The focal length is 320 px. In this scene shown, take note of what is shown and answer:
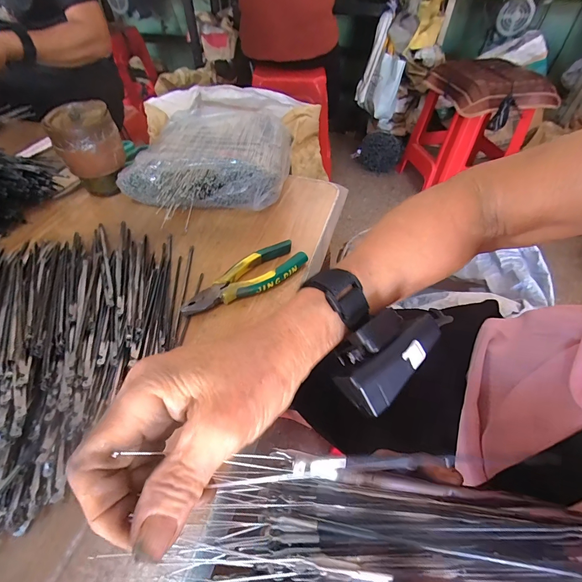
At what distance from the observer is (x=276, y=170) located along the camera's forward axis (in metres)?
0.450

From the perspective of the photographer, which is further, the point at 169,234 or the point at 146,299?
the point at 169,234

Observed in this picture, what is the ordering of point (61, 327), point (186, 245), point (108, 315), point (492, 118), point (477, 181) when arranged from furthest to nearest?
point (492, 118) → point (186, 245) → point (108, 315) → point (61, 327) → point (477, 181)

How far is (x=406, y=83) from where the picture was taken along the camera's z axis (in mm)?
1797

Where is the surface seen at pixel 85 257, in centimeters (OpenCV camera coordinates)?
(-25.1, -4.1, 39.1)

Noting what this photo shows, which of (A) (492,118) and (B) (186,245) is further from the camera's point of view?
(A) (492,118)

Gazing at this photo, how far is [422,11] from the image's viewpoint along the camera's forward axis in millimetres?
1624

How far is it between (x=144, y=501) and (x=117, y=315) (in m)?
0.235

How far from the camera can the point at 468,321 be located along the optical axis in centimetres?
37.0

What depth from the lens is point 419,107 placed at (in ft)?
6.222

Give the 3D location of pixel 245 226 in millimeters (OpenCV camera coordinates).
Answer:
(-65, -92, 458)

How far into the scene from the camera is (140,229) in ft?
1.486

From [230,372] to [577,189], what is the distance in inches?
9.39

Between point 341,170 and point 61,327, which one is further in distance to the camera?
point 341,170

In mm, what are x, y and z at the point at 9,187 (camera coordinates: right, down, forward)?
(-394, -145, 448)

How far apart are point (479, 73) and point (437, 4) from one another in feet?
2.093

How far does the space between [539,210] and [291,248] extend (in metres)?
0.265

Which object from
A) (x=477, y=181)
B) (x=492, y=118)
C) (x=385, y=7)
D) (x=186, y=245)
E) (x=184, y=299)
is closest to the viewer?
(x=477, y=181)

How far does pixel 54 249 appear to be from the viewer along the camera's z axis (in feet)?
1.294

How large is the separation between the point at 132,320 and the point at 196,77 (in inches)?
75.17

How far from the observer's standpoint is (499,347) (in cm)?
31.9

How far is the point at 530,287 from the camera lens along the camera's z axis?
642 millimetres

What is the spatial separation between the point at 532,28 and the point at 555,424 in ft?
7.441
